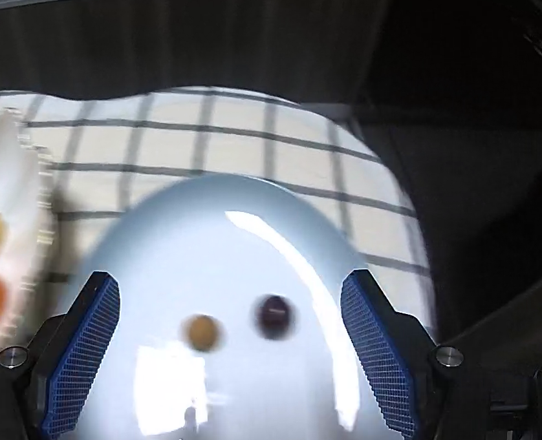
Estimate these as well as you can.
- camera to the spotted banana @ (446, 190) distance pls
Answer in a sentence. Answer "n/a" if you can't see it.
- n/a
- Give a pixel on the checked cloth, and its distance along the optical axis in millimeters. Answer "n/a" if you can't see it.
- (224, 141), 361 mm
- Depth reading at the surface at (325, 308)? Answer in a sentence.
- The depth is 283 mm.
